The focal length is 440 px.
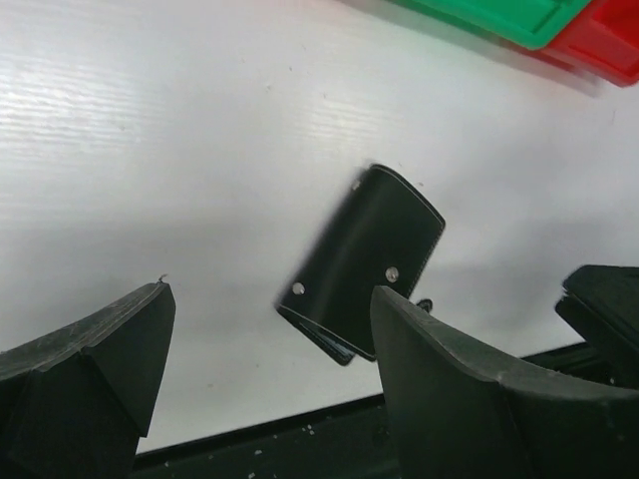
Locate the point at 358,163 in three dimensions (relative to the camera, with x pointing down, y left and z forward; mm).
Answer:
(-47, -23, 272)

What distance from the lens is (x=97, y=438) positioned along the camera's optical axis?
3.46 inches

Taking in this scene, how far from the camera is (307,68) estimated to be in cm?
24.6

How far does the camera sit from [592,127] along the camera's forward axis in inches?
15.69

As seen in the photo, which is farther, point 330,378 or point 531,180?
point 531,180

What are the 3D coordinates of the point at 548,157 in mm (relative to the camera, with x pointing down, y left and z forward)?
(-67, -186, 371)

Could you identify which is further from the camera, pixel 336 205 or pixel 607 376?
pixel 607 376

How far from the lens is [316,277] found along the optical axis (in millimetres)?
248

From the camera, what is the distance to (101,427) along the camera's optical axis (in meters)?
0.089

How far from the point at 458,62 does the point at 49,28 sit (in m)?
0.249

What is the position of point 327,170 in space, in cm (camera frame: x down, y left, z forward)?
(-4.1, -0.4, 26.1)

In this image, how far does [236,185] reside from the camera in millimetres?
232

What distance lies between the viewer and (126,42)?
195mm

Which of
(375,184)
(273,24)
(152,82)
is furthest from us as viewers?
(375,184)

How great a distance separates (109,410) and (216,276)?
0.140m

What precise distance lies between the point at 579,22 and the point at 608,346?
21.0cm

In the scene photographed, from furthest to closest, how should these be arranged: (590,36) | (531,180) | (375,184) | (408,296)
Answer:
(531,180) > (590,36) > (408,296) > (375,184)

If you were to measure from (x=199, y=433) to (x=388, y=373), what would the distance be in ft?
0.530

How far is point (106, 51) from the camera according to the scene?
0.191 metres

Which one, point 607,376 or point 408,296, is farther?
point 607,376

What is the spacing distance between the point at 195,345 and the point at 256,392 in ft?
0.166

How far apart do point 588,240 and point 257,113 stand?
34.2cm

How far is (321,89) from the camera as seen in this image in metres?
0.252
